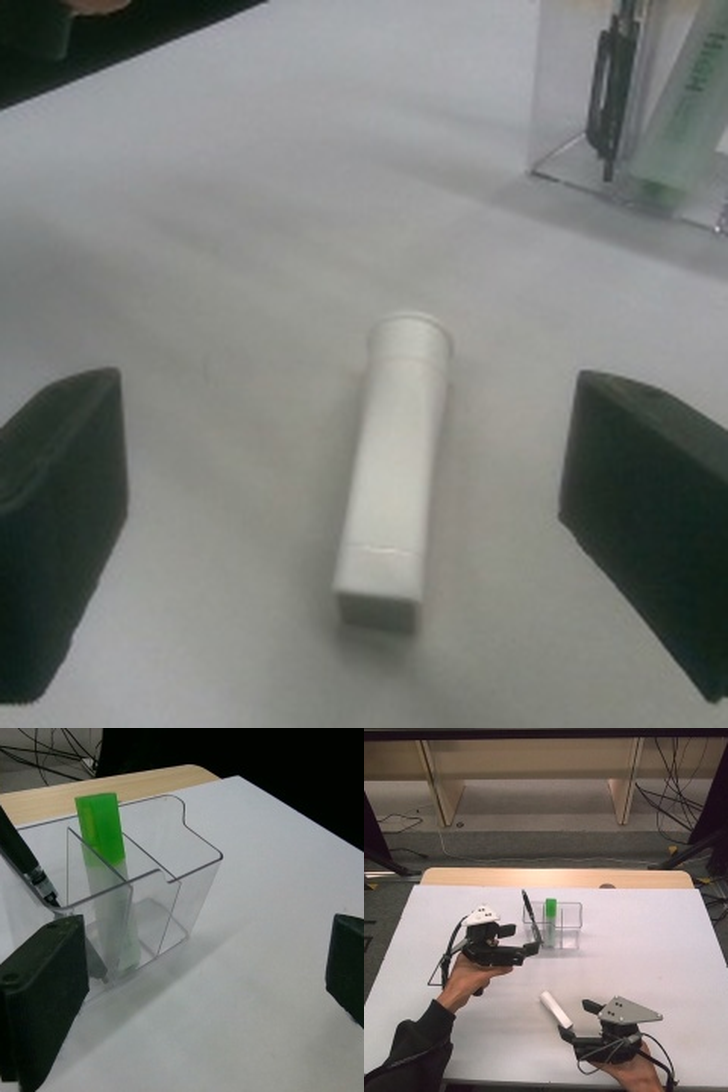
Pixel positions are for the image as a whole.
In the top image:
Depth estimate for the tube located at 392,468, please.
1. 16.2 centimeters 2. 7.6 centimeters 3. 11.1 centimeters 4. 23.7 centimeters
1.

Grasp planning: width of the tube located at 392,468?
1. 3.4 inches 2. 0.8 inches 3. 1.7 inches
2.

